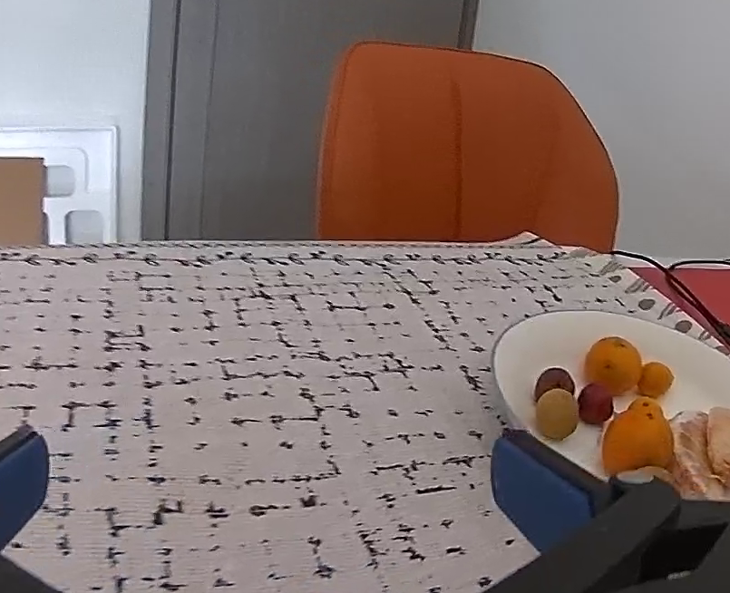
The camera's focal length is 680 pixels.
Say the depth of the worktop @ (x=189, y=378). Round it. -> Roughly 37 centimetres.
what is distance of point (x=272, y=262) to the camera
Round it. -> Roughly 54 centimetres.
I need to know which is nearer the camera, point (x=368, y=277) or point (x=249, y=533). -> Point (x=249, y=533).
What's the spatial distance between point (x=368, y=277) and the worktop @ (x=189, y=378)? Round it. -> Roughly 20 centimetres.
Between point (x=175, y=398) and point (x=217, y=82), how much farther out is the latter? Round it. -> Roughly 127 centimetres.
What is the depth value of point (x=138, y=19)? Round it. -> Roughly 149 centimetres.
